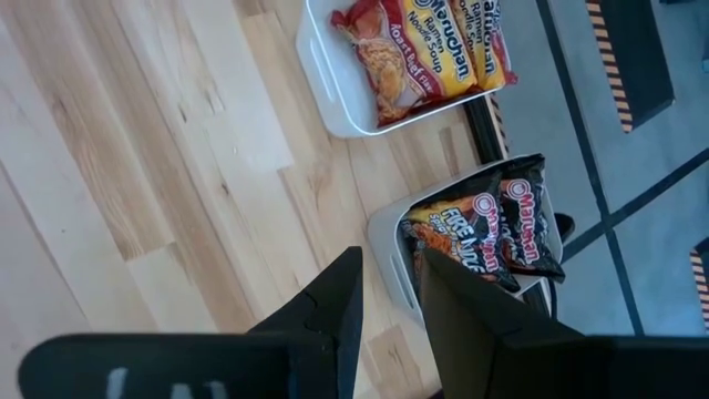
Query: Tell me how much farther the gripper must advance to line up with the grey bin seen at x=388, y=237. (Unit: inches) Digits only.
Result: 8.6
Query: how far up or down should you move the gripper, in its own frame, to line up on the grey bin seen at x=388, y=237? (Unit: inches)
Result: down: 3.9
